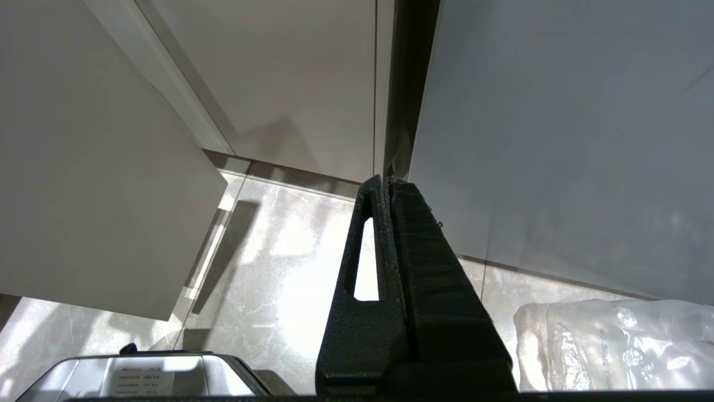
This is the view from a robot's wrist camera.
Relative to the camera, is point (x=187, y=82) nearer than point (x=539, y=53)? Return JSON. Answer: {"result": false}
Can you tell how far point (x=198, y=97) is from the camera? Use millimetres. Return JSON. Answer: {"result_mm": 606}
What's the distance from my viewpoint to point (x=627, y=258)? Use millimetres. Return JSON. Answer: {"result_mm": 575}
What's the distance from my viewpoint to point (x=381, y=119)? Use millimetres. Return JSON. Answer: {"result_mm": 547}
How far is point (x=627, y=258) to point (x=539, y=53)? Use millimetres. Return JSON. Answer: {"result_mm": 472}
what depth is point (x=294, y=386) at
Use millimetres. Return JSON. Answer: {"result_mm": 695}
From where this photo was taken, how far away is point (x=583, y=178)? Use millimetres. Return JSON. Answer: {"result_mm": 405}
